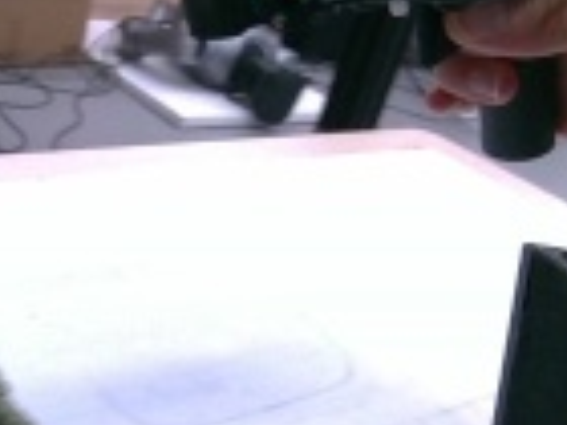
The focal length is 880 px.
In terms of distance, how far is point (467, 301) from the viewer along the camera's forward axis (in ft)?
1.89

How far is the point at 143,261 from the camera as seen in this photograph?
1.633 feet

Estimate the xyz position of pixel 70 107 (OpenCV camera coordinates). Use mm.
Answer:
(-595, -298, 2425)

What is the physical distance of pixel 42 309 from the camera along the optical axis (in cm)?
42.4

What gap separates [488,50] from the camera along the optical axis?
0.907ft

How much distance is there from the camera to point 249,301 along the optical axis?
0.49 metres

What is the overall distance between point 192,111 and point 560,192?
1.13 metres

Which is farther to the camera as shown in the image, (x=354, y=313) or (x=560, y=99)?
(x=354, y=313)

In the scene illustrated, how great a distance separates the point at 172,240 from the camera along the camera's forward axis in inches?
20.91

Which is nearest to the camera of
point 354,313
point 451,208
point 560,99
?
point 560,99

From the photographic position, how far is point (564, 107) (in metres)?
0.31

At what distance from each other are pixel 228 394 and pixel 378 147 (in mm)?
452

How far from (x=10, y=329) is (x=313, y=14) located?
0.24 metres

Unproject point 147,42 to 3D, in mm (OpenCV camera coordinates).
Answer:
(-439, -548, 2832)

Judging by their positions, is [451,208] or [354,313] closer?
[354,313]

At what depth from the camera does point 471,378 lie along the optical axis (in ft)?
1.62

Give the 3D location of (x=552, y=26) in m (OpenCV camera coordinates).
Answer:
(0.071, -0.051, 0.268)

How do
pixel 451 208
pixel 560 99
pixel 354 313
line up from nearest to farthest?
pixel 560 99 → pixel 354 313 → pixel 451 208

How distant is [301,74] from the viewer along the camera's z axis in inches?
104.33

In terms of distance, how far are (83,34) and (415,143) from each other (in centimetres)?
204.7

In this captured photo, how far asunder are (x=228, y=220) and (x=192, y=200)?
31mm

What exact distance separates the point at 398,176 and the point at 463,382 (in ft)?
0.93
